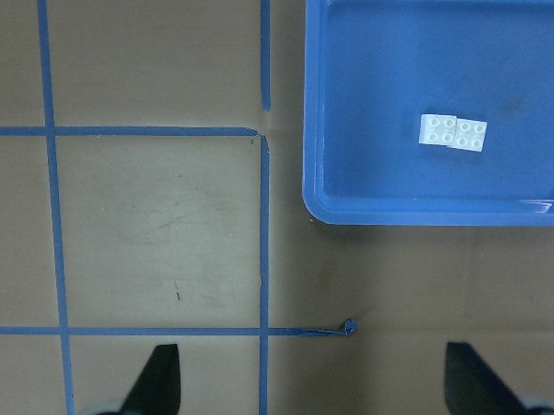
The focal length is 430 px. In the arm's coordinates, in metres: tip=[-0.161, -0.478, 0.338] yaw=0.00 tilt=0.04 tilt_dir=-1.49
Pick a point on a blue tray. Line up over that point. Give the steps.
Blue tray: pixel (475, 44)
Where the gripper would land: (290, 196)
Gap right in the image: about 0.205 m
Gap up in the image: about 0.167 m
Image right, in the arm's axes = (cos(yaw), sin(yaw)) = (cos(0.00), sin(0.00)) = (1.000, 0.000)
Image up, in the arm's axes = (-sin(yaw), cos(yaw)) = (0.000, 1.000)
Move = gap right * image right + gap up * image up = 0.205 * (1.000, 0.000) + 0.167 * (0.000, 1.000) = (0.205, 0.167) m
Goal = tip + move = (-0.161, -0.478) + (0.205, 0.167) = (0.044, -0.311) m
Length of the move = sqrt(0.205^2 + 0.167^2) = 0.264 m
Lined up before moving (within 0.02 m)? 0.264 >= 0.02, so no
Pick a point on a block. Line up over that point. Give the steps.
Block: pixel (438, 128)
Where the gripper would land: (290, 196)
Gap right in the image: about 0.159 m
Gap up in the image: about 0.076 m
Image right, in the arm's axes = (cos(yaw), sin(yaw)) = (cos(0.00), sin(0.00)) = (1.000, 0.000)
Image up, in the arm's axes = (-sin(yaw), cos(yaw)) = (0.000, 1.000)
Move = gap right * image right + gap up * image up = 0.159 * (1.000, 0.000) + 0.076 * (0.000, 1.000) = (0.159, 0.076) m
Goal = tip + move = (-0.161, -0.478) + (0.159, 0.076) = (-0.002, -0.402) m
Length of the move = sqrt(0.159^2 + 0.076^2) = 0.176 m
Lined up before moving (within 0.02 m)? 0.176 >= 0.02, so no
